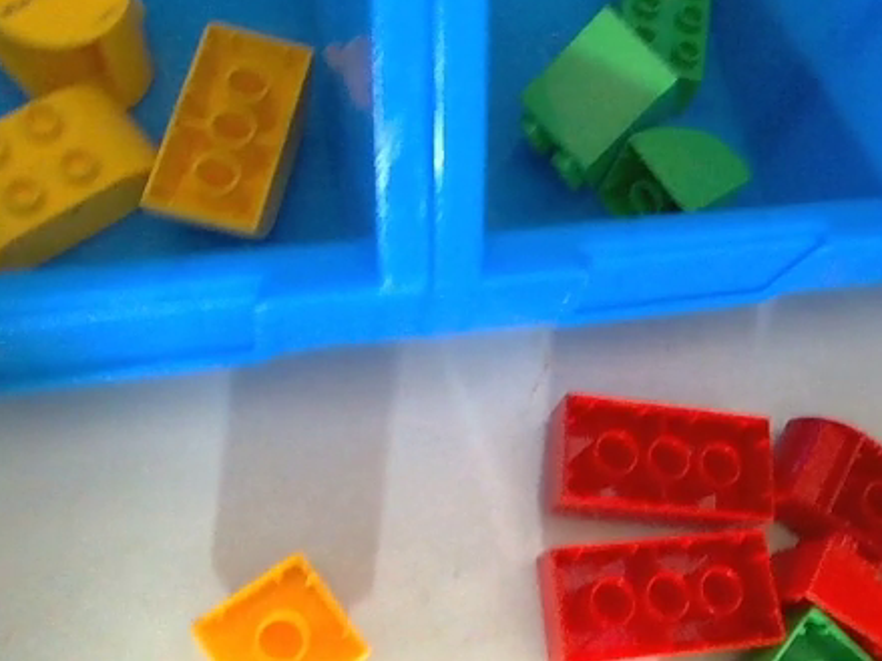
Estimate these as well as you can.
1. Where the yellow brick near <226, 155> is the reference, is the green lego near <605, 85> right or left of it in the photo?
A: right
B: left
A
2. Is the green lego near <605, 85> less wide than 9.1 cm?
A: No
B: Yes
B
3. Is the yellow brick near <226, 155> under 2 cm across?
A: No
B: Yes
A
